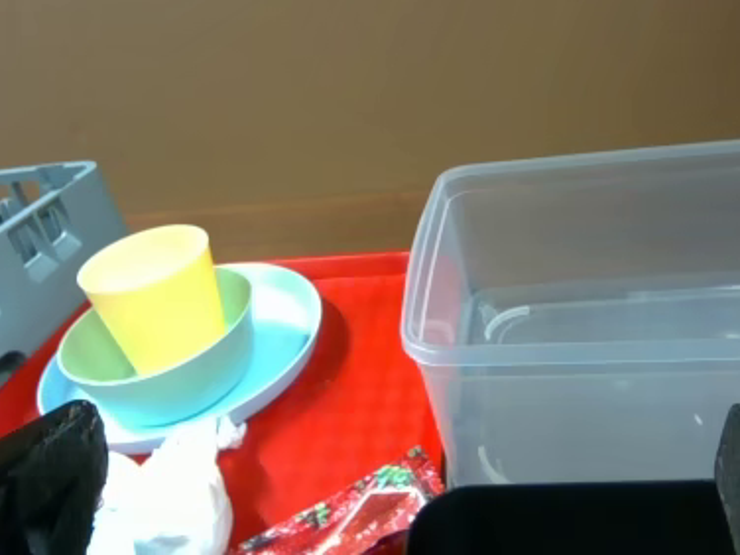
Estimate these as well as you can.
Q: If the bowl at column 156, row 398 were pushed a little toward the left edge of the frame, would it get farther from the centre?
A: yes
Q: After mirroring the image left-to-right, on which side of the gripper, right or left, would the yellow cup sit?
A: right
